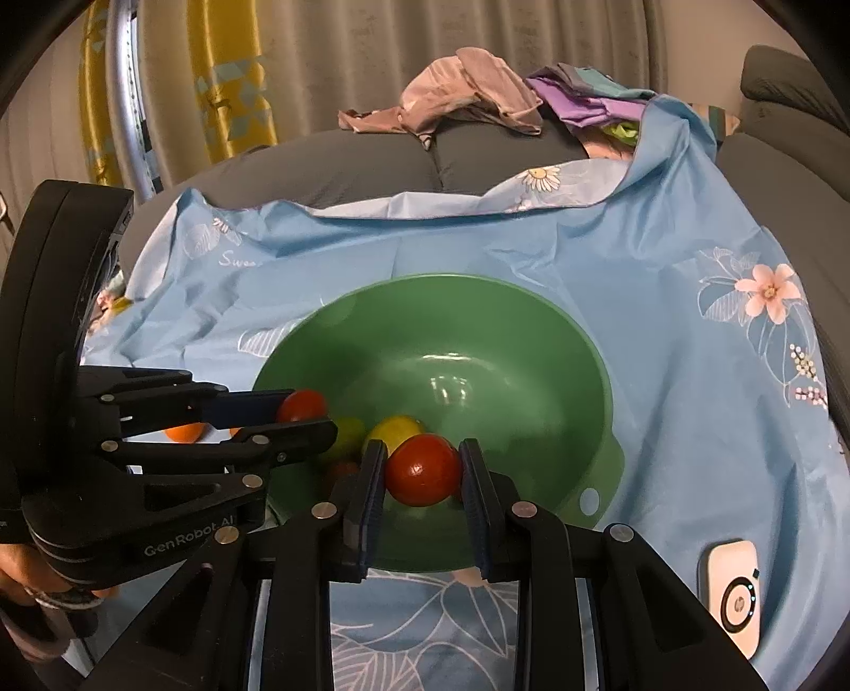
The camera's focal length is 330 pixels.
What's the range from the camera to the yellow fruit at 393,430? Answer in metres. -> approximately 0.201 metres
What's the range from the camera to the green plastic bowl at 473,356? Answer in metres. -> approximately 0.263 metres
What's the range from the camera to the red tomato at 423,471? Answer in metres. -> approximately 0.104 metres
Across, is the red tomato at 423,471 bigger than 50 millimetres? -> nope
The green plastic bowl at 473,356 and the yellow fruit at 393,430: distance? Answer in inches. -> approximately 3.9 inches
